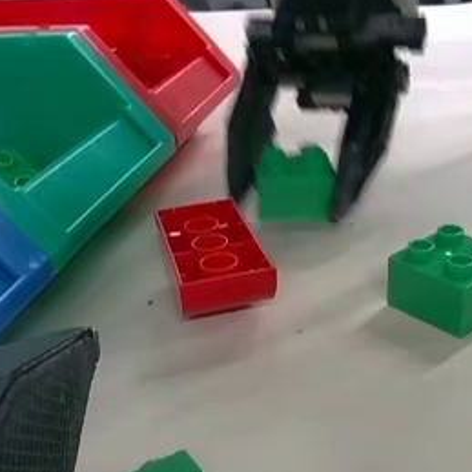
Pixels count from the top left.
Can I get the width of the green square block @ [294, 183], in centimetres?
3.1 centimetres wide.

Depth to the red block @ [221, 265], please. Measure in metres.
That's 0.248 metres.

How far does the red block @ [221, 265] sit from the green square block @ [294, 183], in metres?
Estimated: 0.065 metres.

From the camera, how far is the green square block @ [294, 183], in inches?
Its depth is about 11.6 inches.

